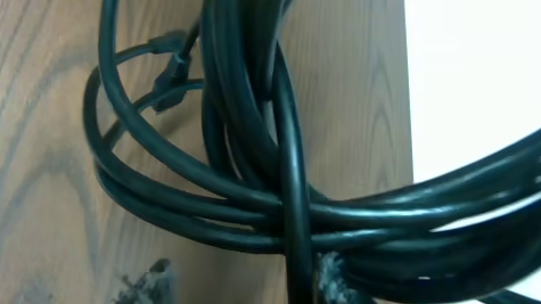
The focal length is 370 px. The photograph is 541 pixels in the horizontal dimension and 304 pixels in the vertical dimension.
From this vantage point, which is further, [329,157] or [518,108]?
[518,108]

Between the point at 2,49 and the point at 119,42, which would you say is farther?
the point at 119,42

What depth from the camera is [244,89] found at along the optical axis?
9.2 cm

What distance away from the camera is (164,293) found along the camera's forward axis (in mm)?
92

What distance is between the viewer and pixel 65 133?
0.928ft

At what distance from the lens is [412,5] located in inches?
29.81

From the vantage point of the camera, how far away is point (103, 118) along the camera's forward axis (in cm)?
30.5

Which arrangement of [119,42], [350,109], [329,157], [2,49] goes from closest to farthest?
[2,49] < [119,42] < [329,157] < [350,109]

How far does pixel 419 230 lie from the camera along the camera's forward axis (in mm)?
94

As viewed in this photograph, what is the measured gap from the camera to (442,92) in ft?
2.215

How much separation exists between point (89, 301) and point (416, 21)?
731 mm

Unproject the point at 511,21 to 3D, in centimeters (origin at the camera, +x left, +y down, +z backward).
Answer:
(-38.0, -20.7, -62.5)

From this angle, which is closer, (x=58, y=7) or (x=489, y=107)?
(x=58, y=7)

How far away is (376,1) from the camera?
2.254 feet

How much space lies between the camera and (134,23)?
34.4 cm

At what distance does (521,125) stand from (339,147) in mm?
278

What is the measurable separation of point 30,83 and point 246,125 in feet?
0.842

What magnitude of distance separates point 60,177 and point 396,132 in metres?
0.540

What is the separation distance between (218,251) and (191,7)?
258mm

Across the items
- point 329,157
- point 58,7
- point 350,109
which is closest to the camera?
point 58,7

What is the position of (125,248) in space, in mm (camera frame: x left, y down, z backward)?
(122, 82, -300)

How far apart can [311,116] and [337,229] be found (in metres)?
0.416

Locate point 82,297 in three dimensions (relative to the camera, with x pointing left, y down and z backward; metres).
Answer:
(0.146, 0.113, -0.270)
